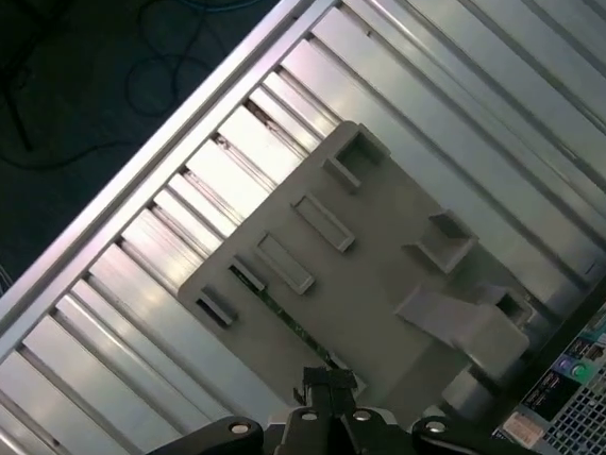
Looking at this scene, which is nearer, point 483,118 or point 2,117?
point 483,118

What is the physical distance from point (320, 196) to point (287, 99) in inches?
3.51

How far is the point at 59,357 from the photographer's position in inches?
13.64

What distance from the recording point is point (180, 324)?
35.1 cm

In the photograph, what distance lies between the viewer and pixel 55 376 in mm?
348

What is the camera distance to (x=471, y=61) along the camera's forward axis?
0.367 meters

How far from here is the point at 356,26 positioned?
1.206ft

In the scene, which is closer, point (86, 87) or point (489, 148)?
point (489, 148)

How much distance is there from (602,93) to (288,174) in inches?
11.29

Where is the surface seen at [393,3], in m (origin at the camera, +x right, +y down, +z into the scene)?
(0.080, -0.197, 0.366)

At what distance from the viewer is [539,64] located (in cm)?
36.8

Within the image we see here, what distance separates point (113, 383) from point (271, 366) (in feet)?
0.436

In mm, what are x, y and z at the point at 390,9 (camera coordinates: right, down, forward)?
(77, -192, 366)

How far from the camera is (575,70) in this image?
0.369m

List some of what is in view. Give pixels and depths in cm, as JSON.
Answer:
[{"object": "slatted tabletop", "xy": [472, 90], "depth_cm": 36.6}, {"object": "grey holder plate", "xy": [387, 219], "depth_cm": 35.1}]

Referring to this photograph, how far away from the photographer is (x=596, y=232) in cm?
36.6

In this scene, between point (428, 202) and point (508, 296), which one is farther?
point (428, 202)

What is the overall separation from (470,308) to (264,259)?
0.533 ft
